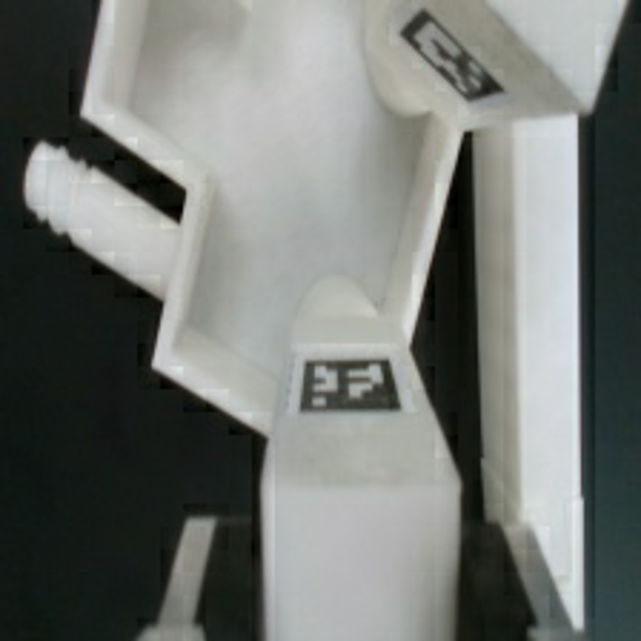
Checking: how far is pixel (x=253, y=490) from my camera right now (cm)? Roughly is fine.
17 centimeters
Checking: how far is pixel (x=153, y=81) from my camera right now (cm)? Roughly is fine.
15 centimeters
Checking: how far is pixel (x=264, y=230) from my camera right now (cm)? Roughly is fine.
16 centimeters
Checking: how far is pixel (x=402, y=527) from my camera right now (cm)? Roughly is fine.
7 centimeters
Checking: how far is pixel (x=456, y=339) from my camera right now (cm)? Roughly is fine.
17 centimeters
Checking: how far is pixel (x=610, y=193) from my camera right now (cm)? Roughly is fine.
17 centimeters
